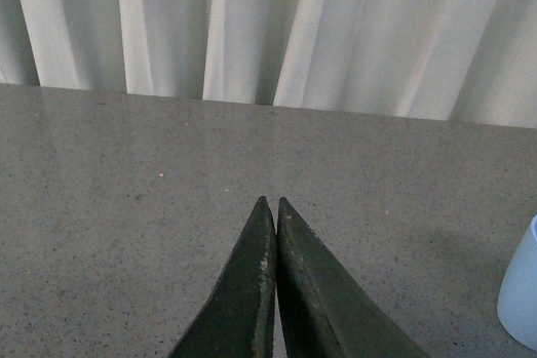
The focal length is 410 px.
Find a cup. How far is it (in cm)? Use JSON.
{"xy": [529, 288], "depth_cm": 32.3}
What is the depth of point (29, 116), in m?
0.649
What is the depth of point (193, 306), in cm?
36.5
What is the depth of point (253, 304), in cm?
6.5
